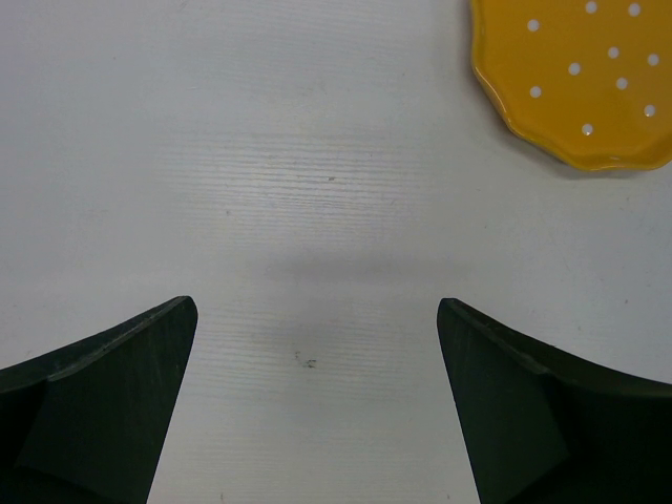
How far does the point at [174, 207] sit from the point at [49, 30]?
A) 543 mm
B) 277 mm
C) 141 mm
D) 72 mm
-> C
Estimate depth: the point at [49, 30].
A) 182 mm
B) 269 mm
-> B
Please report the distance between the lens and the point at [174, 207].
A) 279 mm
B) 171 mm
-> A
